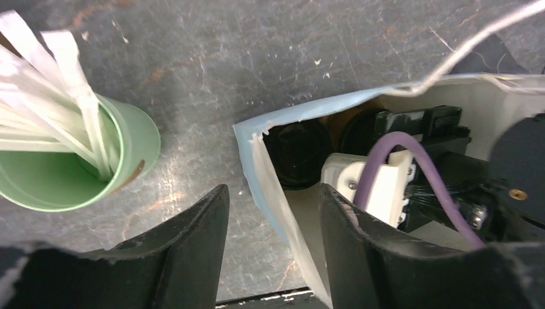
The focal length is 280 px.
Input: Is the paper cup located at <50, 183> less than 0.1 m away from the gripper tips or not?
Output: nope
